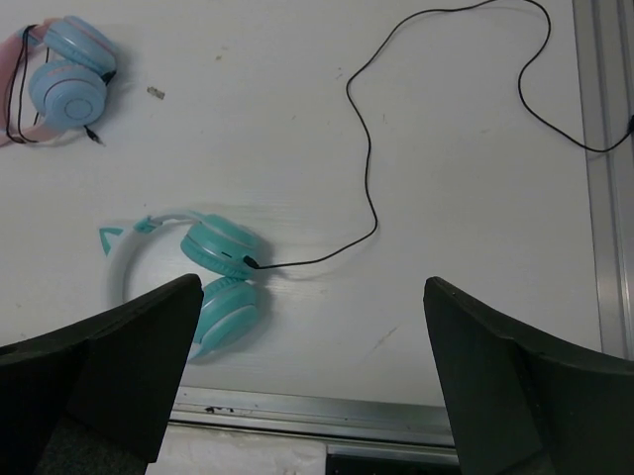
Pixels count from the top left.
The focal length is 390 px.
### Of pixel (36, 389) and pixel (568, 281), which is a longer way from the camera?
Pixel (568, 281)

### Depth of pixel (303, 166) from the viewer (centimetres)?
49.2 centimeters

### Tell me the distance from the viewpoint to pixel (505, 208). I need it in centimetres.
45.1 centimeters

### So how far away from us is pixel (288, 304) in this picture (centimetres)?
46.2 centimeters

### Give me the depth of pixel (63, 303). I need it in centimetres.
49.8 centimeters

